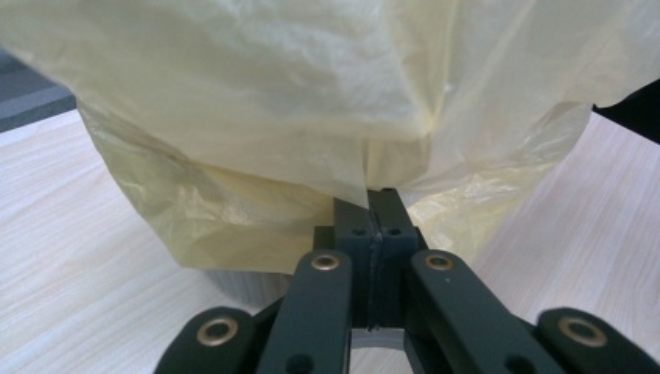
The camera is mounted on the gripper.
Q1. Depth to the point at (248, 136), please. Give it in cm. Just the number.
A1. 9.4

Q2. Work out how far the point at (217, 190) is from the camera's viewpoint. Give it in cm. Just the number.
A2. 11.5

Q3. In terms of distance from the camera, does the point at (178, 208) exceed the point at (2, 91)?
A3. no

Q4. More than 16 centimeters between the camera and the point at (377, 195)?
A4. no

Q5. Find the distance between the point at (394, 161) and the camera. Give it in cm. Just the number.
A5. 10.9

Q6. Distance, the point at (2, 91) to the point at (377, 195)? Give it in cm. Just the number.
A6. 175.3

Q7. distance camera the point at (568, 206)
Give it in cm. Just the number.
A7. 36.2

